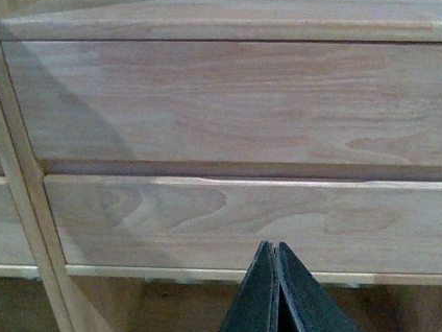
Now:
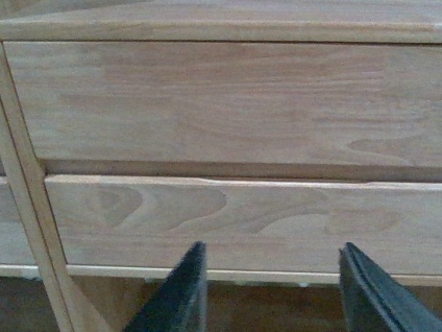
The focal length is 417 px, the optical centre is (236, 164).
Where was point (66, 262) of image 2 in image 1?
[65, 262]
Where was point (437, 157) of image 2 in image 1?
[436, 155]
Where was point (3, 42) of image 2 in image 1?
[1, 42]
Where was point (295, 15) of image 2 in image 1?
[294, 14]
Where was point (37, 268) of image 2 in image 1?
[36, 268]
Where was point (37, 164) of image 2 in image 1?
[35, 164]
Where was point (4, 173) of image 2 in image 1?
[3, 173]
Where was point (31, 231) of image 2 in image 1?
[30, 231]
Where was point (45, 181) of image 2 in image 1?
[44, 180]
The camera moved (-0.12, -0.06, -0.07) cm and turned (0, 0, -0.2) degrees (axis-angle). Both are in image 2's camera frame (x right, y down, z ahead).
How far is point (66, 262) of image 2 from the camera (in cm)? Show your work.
Match in image 1: (65, 262)
Lens distortion: small
Without the rotation = (65, 262) rotated by (0, 0, 0.2) degrees = (65, 261)
Shift in x = 65 − 66 = -1 px, too small to triangulate
Estimated depth ≈ 54.8 cm
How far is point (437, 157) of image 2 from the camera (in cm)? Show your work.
Match in image 1: (436, 155)
Lens distortion: small
Without the rotation = (436, 155) rotated by (0, 0, 0.2) degrees = (436, 156)
Shift in x = 436 − 437 = -1 px, too small to triangulate
Estimated depth ≈ 43.7 cm
